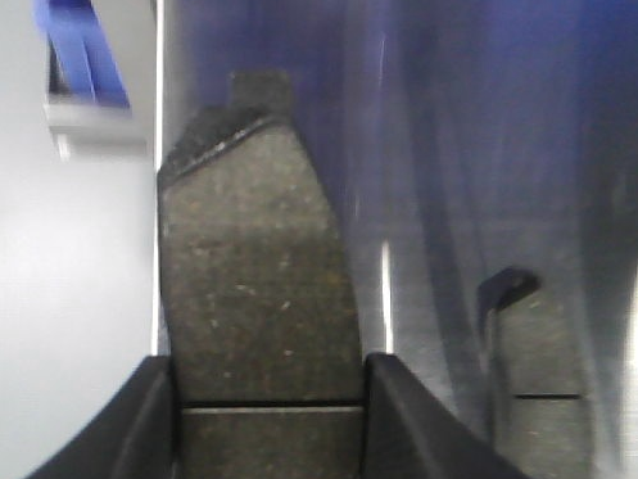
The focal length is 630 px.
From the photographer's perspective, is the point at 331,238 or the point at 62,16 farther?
the point at 62,16

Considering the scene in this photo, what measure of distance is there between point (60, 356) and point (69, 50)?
1.860 ft

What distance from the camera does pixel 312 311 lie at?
0.365 ft

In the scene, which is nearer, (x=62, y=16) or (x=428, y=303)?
(x=428, y=303)

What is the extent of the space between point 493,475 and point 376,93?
27.7 centimetres

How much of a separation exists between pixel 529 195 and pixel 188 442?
25.5cm

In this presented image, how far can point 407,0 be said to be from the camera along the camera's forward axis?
0.355 m

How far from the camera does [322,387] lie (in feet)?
0.368

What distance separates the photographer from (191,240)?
0.358 feet

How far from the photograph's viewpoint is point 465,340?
29.7 centimetres

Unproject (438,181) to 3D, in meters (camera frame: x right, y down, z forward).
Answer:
(0.059, -0.029, 0.322)

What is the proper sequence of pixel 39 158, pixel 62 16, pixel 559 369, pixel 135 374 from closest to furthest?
pixel 135 374, pixel 559 369, pixel 62 16, pixel 39 158

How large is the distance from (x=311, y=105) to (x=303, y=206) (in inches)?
8.93

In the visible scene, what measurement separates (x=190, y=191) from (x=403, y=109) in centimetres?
24.1

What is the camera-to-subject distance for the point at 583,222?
0.322 metres

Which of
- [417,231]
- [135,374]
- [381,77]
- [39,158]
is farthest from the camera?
[39,158]

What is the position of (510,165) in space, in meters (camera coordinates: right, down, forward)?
(0.096, -0.038, 0.329)

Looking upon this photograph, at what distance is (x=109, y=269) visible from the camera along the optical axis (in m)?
1.096

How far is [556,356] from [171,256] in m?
0.230

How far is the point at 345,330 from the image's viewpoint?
0.368ft

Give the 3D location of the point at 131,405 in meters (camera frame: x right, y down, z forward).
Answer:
(-0.028, 0.025, 0.094)

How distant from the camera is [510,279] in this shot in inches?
12.13

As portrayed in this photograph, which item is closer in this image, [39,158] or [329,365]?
[329,365]
